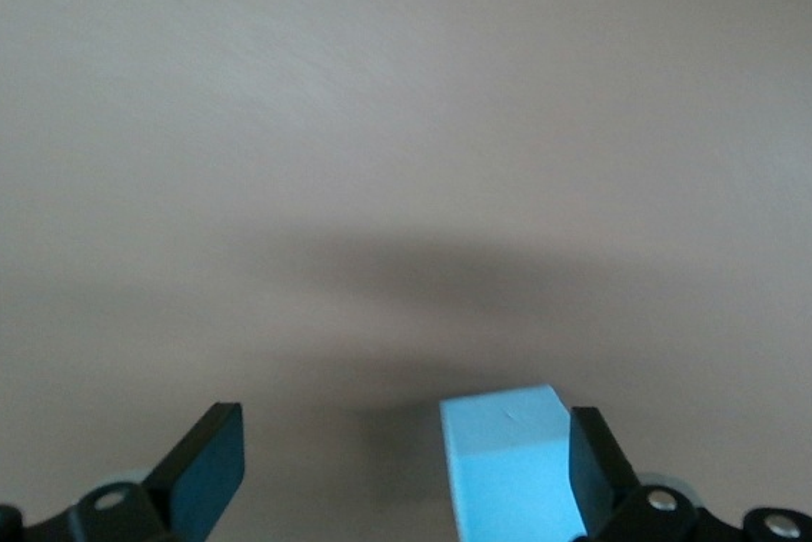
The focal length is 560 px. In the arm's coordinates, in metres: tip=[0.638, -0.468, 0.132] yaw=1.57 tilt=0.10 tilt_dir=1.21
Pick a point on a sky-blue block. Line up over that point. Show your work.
Sky-blue block: at (506, 436)
Where the gripper would land: (399, 289)
Offset right in the image ≈ 0.045 m
Offset up in the image ≈ -0.052 m
Image right, in the arm's axes = (cos(yaw), sin(yaw)) = (cos(1.57), sin(1.57)) = (0.001, 1.000)
Image up, in the arm's axes = (-sin(yaw), cos(yaw)) = (-1.000, 0.001)
Move = offset right × image right + offset up × image up = 0.045 × (0.001, 1.000) + (-0.052) × (-1.000, 0.001) = (0.052, 0.045) m
New position = tip + move = (0.638, -0.468) + (0.052, 0.045) = (0.690, -0.423) m
Distance to move = √(0.052² + 0.045²) = 0.069 m
Lined up to begin with (within 0.02 m)? 0.069 ≥ 0.02, so no
